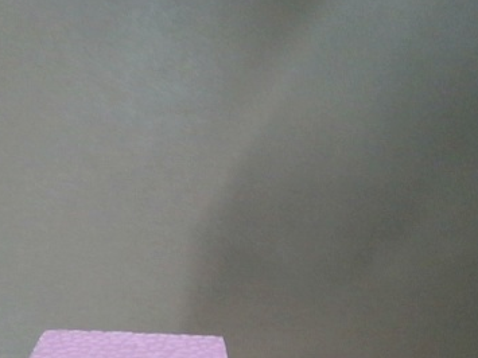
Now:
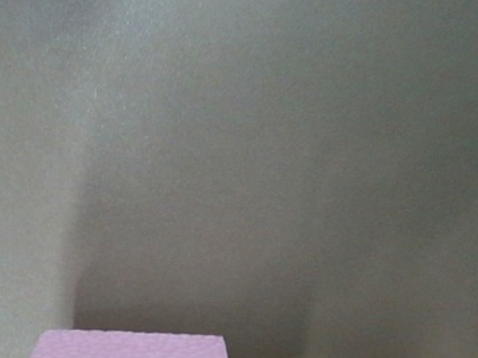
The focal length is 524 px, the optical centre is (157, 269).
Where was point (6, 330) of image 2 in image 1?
[102, 287]
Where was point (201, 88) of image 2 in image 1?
[274, 173]
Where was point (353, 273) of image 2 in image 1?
[335, 316]
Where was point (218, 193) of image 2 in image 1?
[266, 240]
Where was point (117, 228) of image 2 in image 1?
[196, 243]
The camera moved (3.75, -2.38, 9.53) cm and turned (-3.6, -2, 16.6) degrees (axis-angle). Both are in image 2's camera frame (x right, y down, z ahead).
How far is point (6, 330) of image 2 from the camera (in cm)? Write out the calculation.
Same point in image 1: (102, 287)
Lens distortion: small
With the camera's turn undone = (102, 287) rotated by (3.6, 2, -16.6) degrees = (123, 267)
Shift in x = 123 - 6 = 117 px
Pixels from centre = 123 - 157 = -34 px
Depth = (focal length · move right - pixels from centre · move ahead) / shift = (524 · 3.75 - (-34) · 9.53) / 117 = (1965 - (-324.02)) / 117 = 2289.02 / 117 = 19.6 cm
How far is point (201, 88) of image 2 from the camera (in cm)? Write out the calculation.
Same point in image 1: (274, 173)
Lens distortion: small
With the camera's turn undone = (274, 173) rotated by (3.6, 2, -16.6) degrees = (257, 105)
Shift in x = 257 - 201 = 56 px
Pixels from centre = 257 - 157 = 100 px
Depth = (focal length · move right - pixels from centre · move ahead) / shift = (524 · 3.75 - 100 · 9.53) / 56 = (1965 - 953) / 56 = 1012 / 56 = 18.1 cm
